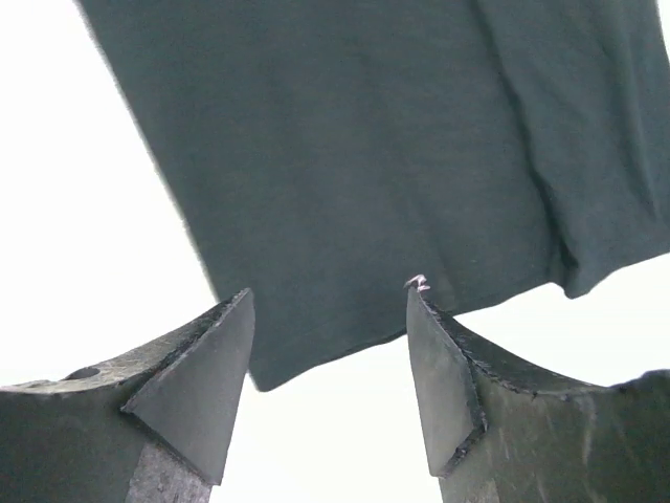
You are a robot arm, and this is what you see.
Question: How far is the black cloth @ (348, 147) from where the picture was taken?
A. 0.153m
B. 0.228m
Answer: B.

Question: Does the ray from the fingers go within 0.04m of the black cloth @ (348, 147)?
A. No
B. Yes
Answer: B.

